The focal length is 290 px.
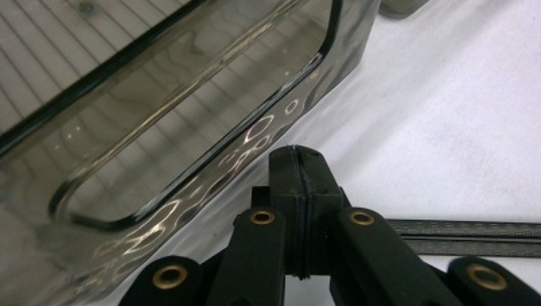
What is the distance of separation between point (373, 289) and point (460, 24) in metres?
0.142

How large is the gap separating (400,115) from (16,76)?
0.184m

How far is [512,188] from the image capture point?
0.110m

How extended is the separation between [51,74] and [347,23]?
14.1 centimetres

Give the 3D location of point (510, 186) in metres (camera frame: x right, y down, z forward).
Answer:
(0.091, 0.013, 0.111)

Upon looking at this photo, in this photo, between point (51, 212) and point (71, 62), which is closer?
point (51, 212)

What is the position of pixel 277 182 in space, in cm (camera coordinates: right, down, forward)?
(0.2, 0.8, 8.1)

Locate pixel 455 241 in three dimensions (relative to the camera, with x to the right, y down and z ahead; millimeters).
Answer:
(66, 32, 104)

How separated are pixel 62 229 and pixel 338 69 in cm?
10.3

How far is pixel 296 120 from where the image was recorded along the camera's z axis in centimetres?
12.4

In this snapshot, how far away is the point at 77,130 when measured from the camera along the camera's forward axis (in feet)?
0.148

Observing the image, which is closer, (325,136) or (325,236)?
(325,236)

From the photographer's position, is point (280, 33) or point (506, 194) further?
point (280, 33)

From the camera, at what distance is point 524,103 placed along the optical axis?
0.123 meters

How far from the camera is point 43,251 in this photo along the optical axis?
0.199 feet

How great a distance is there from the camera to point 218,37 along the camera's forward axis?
0.054 metres

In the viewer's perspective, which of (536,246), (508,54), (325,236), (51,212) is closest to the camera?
(51,212)

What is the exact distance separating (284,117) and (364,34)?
0.148ft

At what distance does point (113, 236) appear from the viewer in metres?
0.077

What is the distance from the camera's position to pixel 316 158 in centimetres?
9.2

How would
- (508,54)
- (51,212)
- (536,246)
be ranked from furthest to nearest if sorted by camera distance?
(508,54), (536,246), (51,212)

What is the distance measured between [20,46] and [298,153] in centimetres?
15.9

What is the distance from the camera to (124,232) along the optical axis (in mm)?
79
